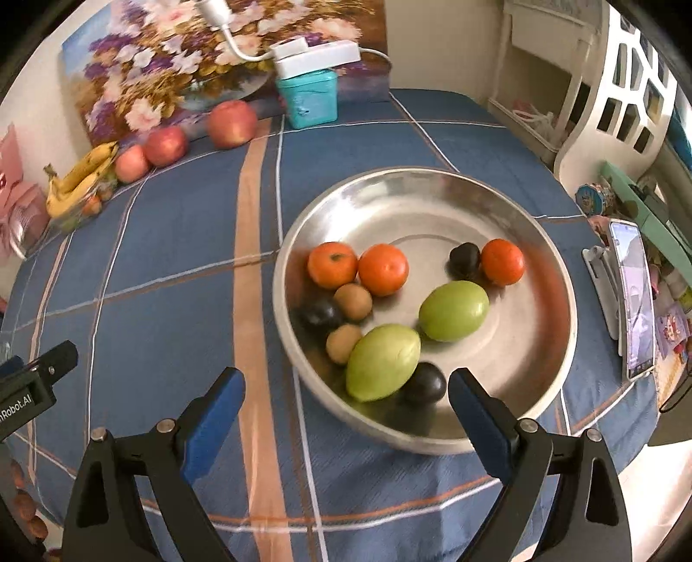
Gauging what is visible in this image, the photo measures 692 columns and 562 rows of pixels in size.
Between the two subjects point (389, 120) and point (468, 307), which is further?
point (389, 120)

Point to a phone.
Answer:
[632, 298]

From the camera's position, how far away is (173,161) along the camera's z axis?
0.327 meters

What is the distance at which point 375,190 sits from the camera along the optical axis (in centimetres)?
22.7

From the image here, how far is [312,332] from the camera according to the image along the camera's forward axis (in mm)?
173

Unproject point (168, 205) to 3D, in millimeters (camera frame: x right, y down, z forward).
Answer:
(-228, -118, 273)

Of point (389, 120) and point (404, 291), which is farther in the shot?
point (389, 120)

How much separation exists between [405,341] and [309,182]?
0.652 ft

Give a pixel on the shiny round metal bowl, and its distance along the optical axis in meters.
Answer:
[433, 195], 0.232 meters

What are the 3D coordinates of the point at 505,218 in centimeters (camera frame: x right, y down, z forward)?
(15.1, -7.3, 20.9)

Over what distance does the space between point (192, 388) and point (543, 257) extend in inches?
12.21

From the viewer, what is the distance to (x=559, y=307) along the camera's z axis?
0.534 feet

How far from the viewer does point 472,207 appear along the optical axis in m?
0.225

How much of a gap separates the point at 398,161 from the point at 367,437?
280 mm

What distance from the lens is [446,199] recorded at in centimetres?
23.1

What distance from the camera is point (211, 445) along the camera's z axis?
7.1cm

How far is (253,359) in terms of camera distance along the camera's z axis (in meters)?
0.183

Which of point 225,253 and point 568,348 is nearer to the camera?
point 568,348
